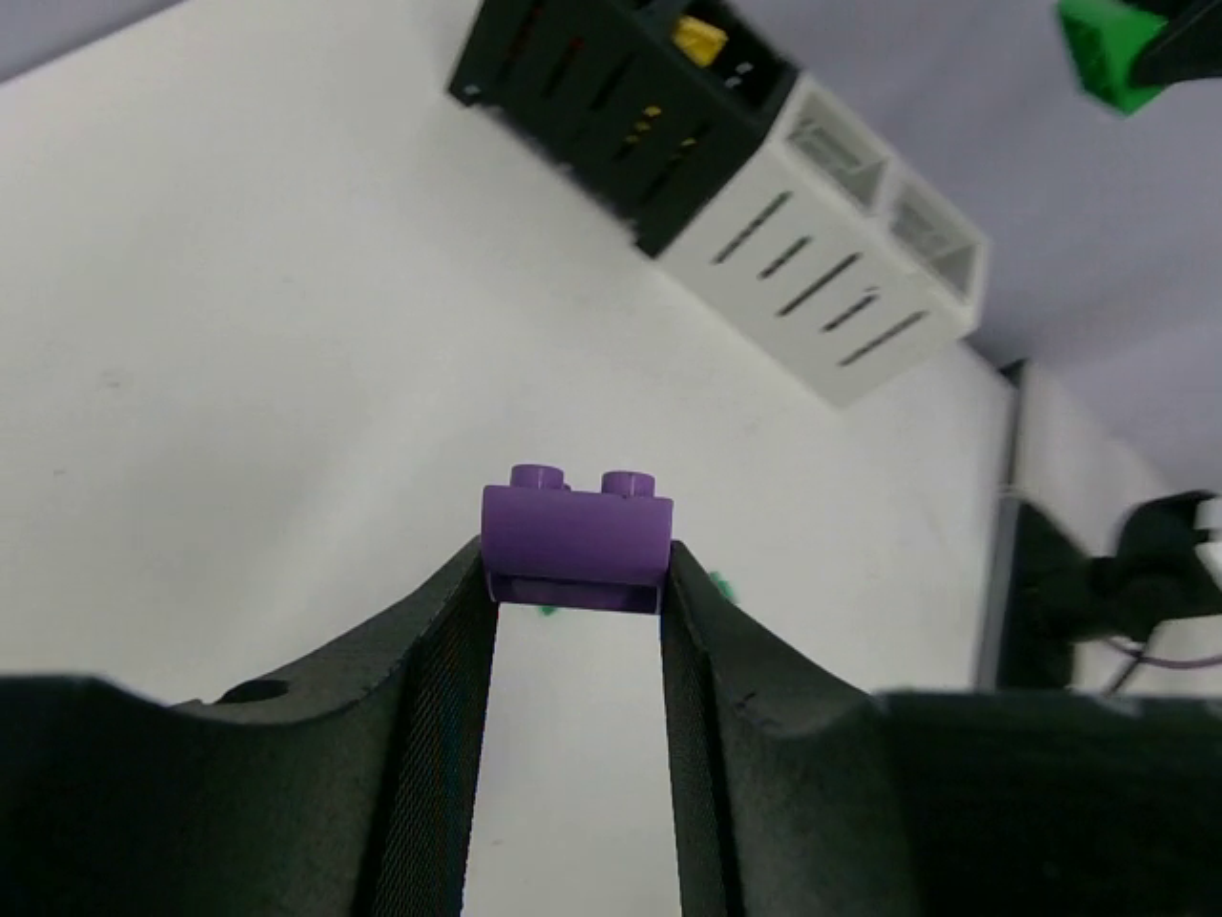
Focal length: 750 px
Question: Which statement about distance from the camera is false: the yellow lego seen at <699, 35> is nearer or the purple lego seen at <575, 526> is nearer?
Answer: The yellow lego is nearer

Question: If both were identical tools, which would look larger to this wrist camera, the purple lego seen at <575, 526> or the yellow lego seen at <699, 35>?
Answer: The purple lego

